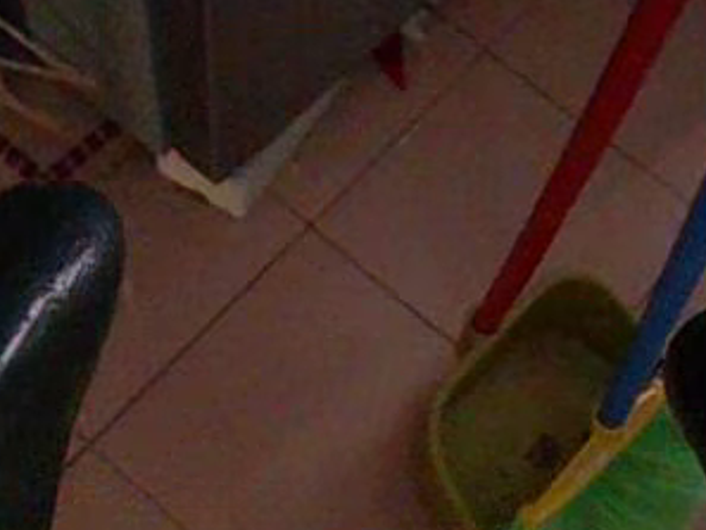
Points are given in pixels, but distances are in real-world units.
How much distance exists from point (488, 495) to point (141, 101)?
444 millimetres

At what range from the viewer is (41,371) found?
3.06 inches

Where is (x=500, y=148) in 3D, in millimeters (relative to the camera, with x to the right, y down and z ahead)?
(149, -118, 985)

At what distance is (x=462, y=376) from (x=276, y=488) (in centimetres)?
19.0

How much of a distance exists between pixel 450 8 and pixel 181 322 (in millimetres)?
454

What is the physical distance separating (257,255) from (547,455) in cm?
32.1

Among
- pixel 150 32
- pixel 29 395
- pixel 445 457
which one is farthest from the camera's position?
pixel 445 457

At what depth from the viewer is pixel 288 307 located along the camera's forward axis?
0.89 metres

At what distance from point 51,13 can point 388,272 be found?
0.38 metres

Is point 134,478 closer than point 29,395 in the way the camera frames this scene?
No

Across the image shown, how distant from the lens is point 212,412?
84.1 centimetres

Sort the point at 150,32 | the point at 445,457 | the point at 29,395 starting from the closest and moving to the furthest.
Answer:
1. the point at 29,395
2. the point at 150,32
3. the point at 445,457

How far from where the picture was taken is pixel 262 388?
0.85m

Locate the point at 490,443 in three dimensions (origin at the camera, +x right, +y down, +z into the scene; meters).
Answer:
(0.121, 0.157, 0.846)

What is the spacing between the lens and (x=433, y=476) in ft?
2.59

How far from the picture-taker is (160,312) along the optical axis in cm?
87.2

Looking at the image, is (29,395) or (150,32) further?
(150,32)

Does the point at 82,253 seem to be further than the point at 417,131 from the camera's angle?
No

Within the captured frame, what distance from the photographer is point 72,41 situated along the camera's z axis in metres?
0.79

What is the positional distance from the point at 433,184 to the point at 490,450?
0.892ft

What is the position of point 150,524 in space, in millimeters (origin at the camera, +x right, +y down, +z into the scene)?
(-169, 217, 795)

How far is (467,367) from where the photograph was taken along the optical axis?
2.515ft

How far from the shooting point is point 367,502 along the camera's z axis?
2.711 ft
